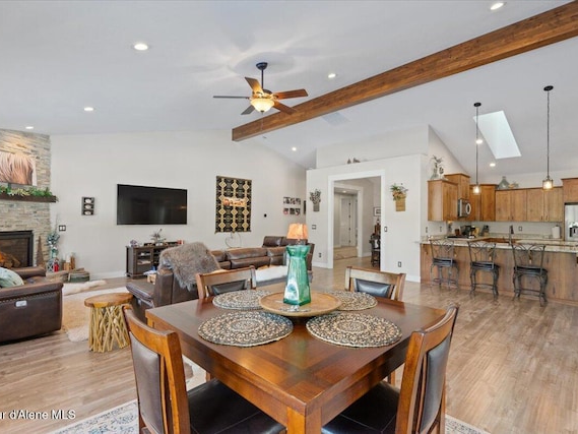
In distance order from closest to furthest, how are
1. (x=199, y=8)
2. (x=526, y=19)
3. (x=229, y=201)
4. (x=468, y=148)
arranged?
(x=199, y=8), (x=526, y=19), (x=468, y=148), (x=229, y=201)

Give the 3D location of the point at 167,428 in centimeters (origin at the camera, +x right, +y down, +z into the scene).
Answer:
(-44, 77, 115)

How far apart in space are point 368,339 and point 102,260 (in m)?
6.90

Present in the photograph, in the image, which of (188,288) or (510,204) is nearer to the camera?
(188,288)

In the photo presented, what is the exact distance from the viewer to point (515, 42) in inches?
138

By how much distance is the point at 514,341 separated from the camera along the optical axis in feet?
10.9

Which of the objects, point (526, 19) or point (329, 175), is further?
point (329, 175)

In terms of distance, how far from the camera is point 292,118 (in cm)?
651

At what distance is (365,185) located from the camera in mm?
11070

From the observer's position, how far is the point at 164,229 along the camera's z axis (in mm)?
7621

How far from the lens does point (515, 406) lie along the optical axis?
2194mm

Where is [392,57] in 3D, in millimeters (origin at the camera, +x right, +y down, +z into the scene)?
(1394, -2142, 4194)

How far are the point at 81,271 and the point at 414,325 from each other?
21.7 ft

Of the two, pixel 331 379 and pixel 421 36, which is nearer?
pixel 331 379

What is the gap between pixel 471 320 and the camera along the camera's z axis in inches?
158

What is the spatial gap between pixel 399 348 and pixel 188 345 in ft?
2.95

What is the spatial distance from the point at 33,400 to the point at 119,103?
406cm

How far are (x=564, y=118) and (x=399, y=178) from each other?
3009 millimetres

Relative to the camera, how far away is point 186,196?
26.1 ft

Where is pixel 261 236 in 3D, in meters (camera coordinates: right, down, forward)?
(-0.83, 0.59, 9.57)

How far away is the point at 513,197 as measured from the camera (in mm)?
7987

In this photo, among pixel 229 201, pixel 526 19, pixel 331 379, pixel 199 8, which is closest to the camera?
pixel 331 379

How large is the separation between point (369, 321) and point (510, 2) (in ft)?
11.9
